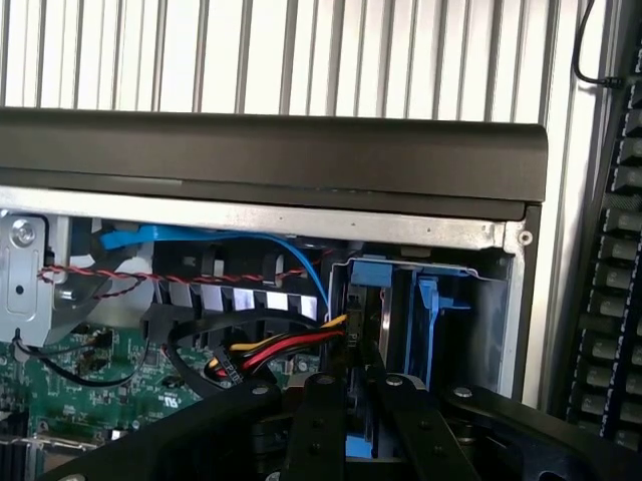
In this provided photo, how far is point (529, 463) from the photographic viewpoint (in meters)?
0.084

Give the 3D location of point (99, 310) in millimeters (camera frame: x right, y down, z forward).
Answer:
(-201, 60, 356)

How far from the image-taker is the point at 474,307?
19.1 cm

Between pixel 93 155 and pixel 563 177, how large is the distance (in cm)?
31.2

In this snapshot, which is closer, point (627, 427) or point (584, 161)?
point (627, 427)

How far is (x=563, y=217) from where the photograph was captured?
30.0cm

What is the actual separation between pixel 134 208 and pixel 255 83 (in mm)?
212

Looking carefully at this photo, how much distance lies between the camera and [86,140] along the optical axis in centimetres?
16.8

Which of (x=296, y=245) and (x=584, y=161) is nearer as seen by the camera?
(x=296, y=245)

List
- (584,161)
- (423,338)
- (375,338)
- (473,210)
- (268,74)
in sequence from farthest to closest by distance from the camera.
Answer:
(268,74) > (584,161) > (423,338) > (375,338) > (473,210)

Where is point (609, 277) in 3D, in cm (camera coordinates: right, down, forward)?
(19.2, 2.2, 25.9)

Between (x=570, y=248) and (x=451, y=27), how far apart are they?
0.196 meters

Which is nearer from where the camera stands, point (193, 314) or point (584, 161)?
point (193, 314)

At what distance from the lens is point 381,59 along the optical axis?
1.052ft

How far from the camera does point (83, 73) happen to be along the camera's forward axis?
1.192 feet

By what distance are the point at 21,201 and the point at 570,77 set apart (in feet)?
1.187

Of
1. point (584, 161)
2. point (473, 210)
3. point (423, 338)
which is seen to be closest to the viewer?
point (473, 210)

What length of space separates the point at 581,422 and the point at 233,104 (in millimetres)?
359

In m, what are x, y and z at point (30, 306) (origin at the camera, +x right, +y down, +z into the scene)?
(-0.191, 0.041, 0.258)

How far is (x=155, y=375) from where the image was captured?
0.335 meters

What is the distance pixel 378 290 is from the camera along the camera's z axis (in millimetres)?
170

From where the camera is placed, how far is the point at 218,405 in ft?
0.303

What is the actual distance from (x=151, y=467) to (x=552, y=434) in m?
0.080
